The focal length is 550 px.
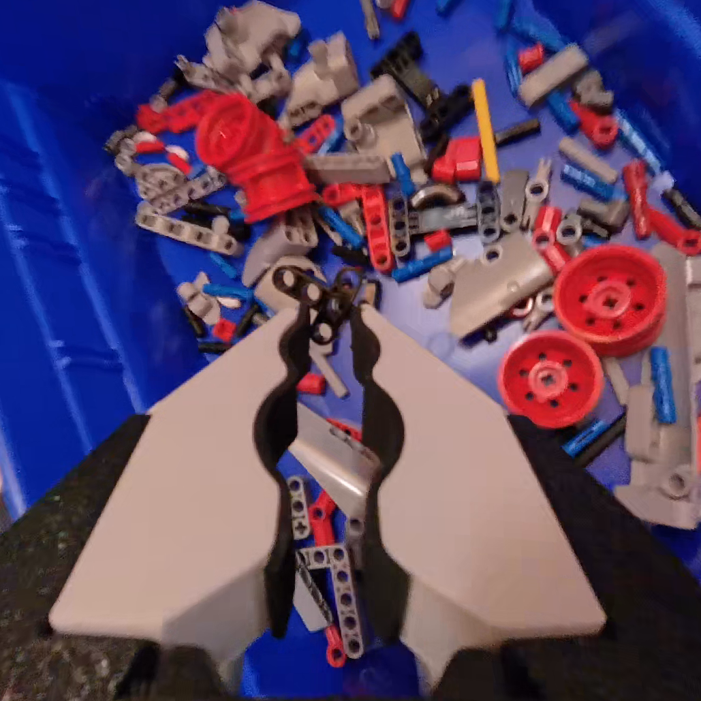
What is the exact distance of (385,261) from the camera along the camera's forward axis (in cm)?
21.4

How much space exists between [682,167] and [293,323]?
0.457 feet

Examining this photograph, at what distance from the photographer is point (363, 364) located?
125 millimetres

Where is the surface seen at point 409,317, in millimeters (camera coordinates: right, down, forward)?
(22, -12, 212)

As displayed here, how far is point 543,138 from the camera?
0.669ft

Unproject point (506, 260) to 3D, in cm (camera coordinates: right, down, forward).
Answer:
(5.3, -3.0, 19.2)

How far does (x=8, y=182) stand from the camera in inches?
7.57

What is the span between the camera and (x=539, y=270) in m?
0.185

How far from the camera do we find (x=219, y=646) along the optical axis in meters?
0.067

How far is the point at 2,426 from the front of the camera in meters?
0.142

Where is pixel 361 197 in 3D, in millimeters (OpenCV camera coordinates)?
(3, -59, 216)

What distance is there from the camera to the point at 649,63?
166 mm

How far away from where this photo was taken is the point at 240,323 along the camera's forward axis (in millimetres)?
229
